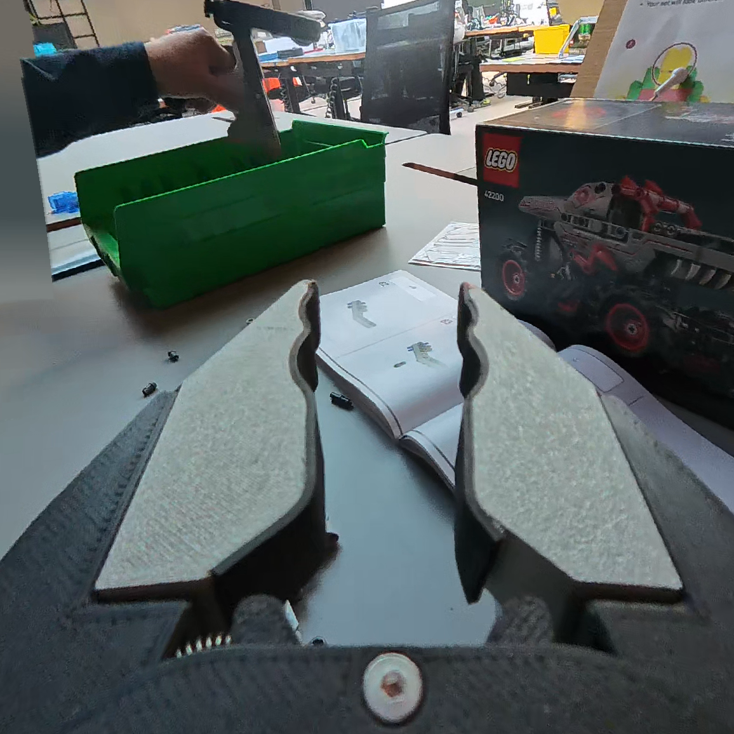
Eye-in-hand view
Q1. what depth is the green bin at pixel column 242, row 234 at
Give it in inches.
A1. 18.8 in

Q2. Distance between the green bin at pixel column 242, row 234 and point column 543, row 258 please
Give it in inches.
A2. 11.3 in

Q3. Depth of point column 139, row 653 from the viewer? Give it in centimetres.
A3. 6.0 cm

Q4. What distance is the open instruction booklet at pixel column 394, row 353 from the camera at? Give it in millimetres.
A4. 348 mm

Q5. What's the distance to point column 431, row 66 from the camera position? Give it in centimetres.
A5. 151.6 cm

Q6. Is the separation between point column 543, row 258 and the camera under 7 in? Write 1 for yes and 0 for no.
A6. 0

